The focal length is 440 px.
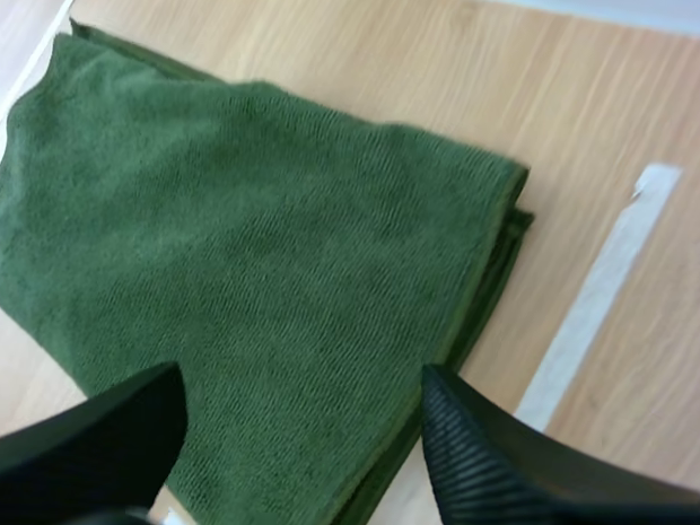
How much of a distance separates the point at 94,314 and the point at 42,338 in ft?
0.163

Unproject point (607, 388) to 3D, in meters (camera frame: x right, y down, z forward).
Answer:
(0.097, 0.047, 0.162)

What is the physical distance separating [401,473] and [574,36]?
8.33 inches

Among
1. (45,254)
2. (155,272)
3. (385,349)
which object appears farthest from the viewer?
(45,254)

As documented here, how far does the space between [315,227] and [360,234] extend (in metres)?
0.023

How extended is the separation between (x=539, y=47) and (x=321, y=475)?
220mm

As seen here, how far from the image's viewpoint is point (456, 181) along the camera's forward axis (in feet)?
0.628

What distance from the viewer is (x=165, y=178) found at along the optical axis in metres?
0.253

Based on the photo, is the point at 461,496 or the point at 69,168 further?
the point at 69,168

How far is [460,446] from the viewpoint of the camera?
0.275 ft

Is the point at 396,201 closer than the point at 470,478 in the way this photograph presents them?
No

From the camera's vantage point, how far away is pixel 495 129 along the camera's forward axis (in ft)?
0.669

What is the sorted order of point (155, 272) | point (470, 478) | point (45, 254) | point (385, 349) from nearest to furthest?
point (470, 478) < point (385, 349) < point (155, 272) < point (45, 254)

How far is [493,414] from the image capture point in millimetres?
84

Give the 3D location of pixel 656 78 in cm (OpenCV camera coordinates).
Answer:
(13.0, -7.8, 18.3)

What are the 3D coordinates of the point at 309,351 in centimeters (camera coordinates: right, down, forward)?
(-1.8, 4.1, 20.0)

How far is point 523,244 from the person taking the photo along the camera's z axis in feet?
0.610

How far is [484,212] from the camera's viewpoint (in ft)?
0.600

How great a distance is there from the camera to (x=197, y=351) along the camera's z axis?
223mm

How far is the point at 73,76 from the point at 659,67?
0.359 metres

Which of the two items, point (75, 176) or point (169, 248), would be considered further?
point (75, 176)

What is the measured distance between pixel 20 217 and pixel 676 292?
37.4cm

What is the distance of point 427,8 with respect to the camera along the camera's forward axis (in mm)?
238
